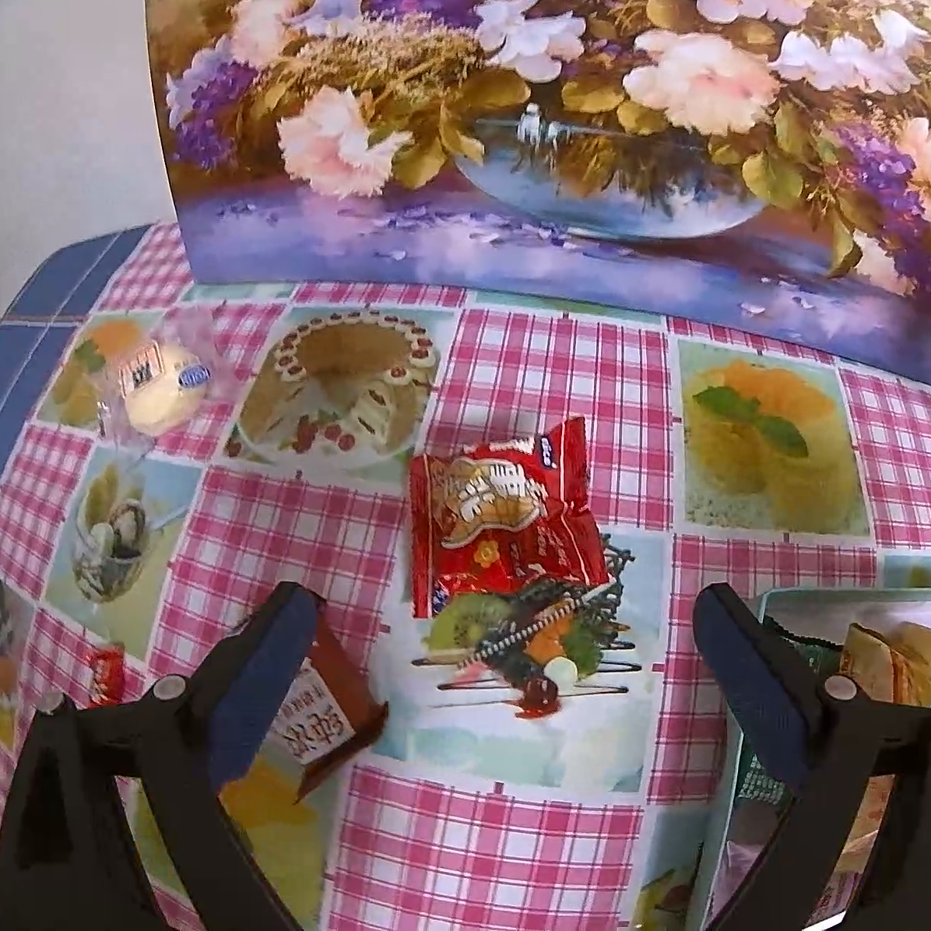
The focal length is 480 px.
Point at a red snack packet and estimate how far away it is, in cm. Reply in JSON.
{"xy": [504, 511], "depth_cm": 17.5}
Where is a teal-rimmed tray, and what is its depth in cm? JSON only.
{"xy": [893, 595], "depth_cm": 16.4}
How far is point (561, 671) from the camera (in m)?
0.18
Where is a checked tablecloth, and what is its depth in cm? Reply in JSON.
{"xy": [527, 838], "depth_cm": 14.8}
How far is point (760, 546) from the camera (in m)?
0.20
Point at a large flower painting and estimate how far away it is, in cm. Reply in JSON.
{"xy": [581, 107], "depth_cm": 19.4}
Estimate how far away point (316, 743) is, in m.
0.15
